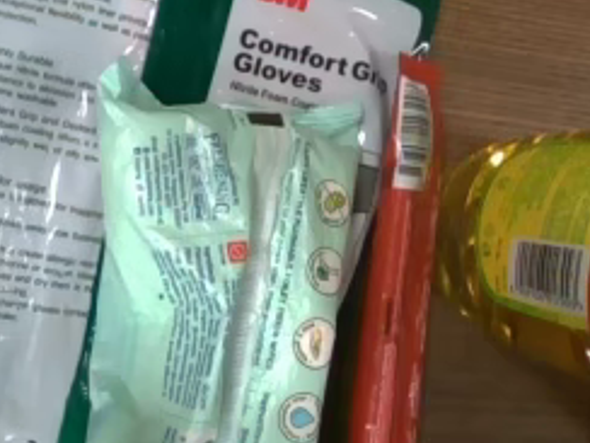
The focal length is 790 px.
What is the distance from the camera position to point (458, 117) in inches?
10.24

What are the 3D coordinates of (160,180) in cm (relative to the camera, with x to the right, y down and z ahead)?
(-3.3, -1.0, 18.9)

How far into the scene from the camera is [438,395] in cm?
26.4

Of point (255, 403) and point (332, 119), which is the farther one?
point (332, 119)

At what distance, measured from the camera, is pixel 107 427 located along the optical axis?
0.650 feet

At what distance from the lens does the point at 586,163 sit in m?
0.204

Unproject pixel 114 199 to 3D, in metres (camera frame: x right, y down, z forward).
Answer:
(-0.045, -0.005, 0.192)

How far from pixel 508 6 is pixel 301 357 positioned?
0.462 ft

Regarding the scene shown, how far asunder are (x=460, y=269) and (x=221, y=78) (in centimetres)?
9.3

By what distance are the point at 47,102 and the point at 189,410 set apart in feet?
0.290

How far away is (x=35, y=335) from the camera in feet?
0.687

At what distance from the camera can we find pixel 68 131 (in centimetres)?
20.7

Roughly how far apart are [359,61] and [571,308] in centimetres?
9.0

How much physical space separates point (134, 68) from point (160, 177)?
4.0 cm

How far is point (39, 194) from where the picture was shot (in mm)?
206

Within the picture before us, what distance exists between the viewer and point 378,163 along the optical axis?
0.233m

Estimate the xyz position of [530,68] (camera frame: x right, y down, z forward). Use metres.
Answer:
(0.079, -0.051, 0.267)

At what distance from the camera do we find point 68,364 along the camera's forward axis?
0.700 ft

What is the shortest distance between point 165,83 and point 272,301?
6.7cm
